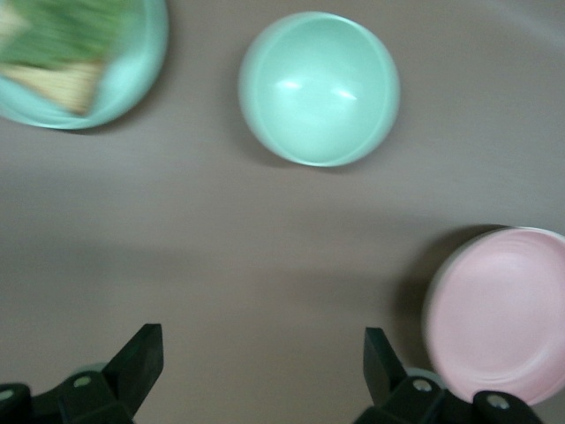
| est. distance pixel (470,353) to pixel (207,56) (cm) | 42.6 |
| point-to-point distance pixel (184,357)–pixel (265,301) (cm) | 11.0 |
| dist pixel (112,61) to pixel (272,15) (cm) | 16.9 |
